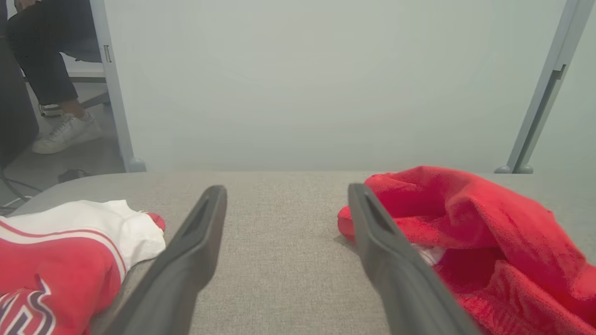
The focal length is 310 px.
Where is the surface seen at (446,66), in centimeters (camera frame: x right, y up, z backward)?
(32.4, 22.0, -66.5)

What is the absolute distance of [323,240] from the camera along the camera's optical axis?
1.041 feet

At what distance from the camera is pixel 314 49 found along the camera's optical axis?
627 mm

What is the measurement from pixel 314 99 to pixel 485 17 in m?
0.393

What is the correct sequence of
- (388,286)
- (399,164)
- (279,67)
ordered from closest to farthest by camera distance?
1. (388,286)
2. (279,67)
3. (399,164)

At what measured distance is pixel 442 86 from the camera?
2.254 ft

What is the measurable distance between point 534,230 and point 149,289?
0.593ft

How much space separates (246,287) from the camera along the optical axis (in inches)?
10.29

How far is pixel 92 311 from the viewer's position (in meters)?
0.198

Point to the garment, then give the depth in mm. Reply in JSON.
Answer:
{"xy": [519, 271], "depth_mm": 162}

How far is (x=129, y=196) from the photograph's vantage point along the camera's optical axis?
0.383 metres

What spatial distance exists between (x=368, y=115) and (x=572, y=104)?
512mm

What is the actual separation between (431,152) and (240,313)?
0.662 m

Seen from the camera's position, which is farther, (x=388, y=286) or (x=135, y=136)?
(x=135, y=136)

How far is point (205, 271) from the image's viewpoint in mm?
83

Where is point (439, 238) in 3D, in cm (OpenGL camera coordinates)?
(9.9, -5.0, -22.1)

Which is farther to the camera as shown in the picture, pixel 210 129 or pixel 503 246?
pixel 210 129

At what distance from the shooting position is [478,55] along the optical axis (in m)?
0.659
